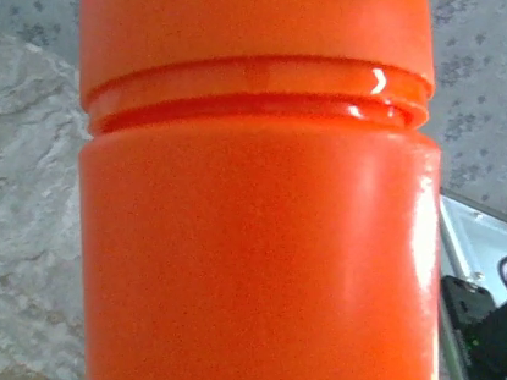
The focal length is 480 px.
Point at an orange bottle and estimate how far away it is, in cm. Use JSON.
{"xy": [259, 172], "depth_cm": 4.9}
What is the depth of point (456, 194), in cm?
74.4
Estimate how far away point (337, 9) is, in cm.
5.1
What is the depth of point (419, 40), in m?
0.059
